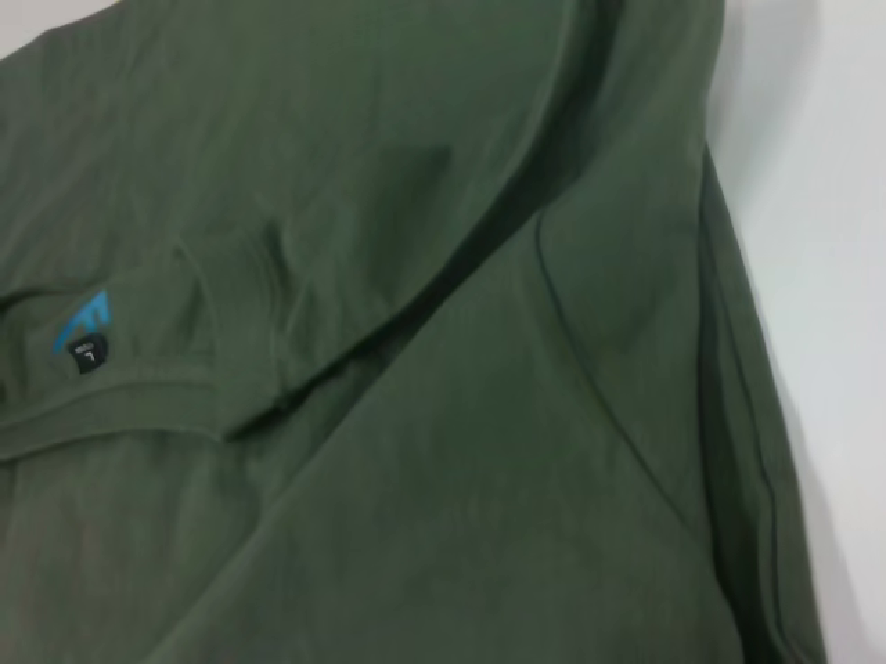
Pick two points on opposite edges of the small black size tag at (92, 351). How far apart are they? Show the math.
True size ≈ 1.6 cm
Edges: (74, 360), (107, 344)
Size in the image = sqrt((107 - 74)^2 + (360 - 344)^2) = 37 px
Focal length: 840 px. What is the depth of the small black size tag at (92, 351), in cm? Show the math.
Distance from the camera = focal length * true size / size in the image = 840 * 1.6 / 37 = 36.3 cm
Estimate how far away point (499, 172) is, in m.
0.293
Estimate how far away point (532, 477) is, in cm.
23.6
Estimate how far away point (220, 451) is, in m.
0.293
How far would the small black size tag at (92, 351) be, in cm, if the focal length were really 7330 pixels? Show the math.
Distance from the camera = focal length * true size / size in the image = 7330 * 1.6 / 37 = 317.0 cm
